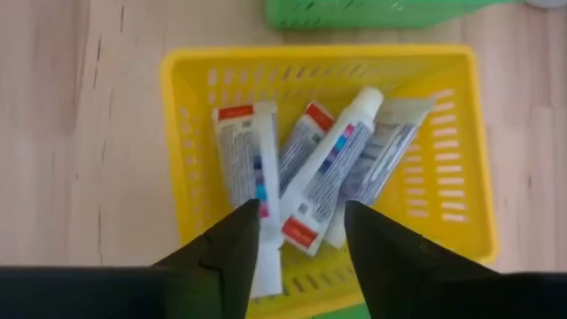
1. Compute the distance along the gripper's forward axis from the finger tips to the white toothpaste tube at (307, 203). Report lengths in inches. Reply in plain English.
1.5 inches from the fingertips.
